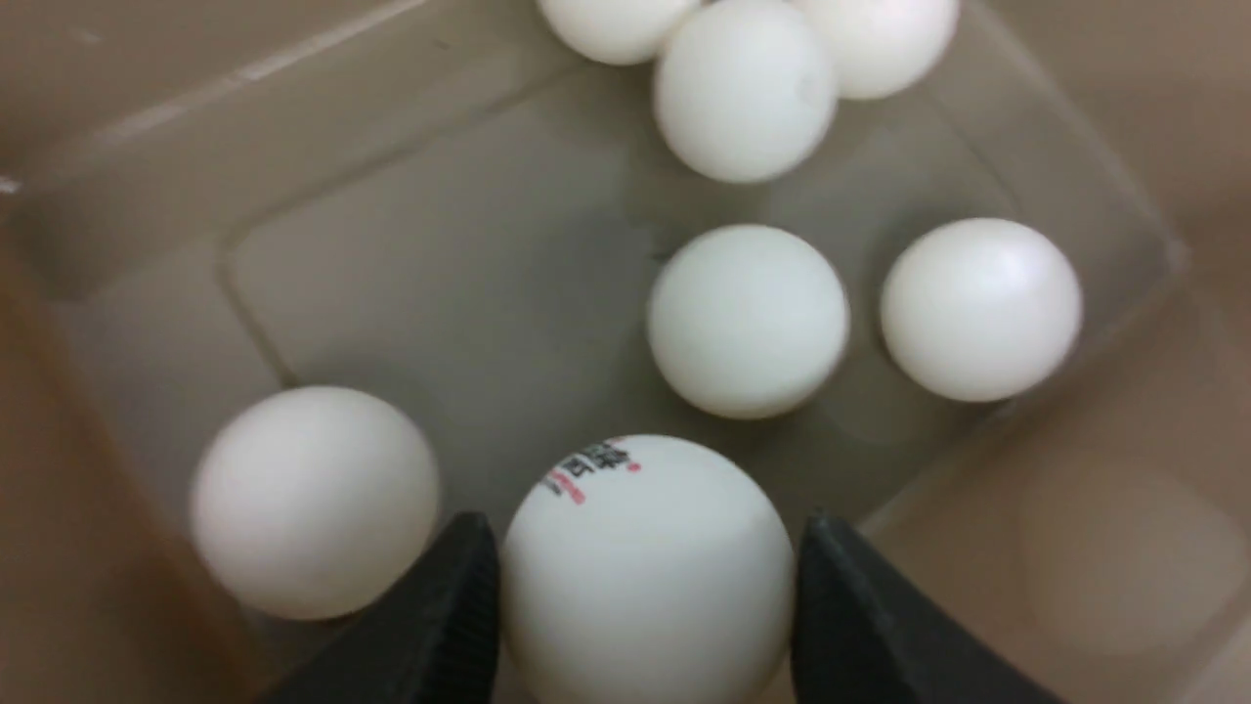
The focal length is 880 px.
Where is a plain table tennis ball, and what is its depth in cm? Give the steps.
Position in the image: (745, 69)
Opposite edges: (654, 91), (837, 91)
Size in pixels = 837 − 654 = 183 px
Physical size ≈ 4.0 cm
Depth = focal length × physical size ÷ size in pixels = 880 × 4.0 ÷ 183 = 19.2 cm
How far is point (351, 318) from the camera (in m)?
0.180
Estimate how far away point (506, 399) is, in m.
0.182
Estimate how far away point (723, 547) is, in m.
0.111
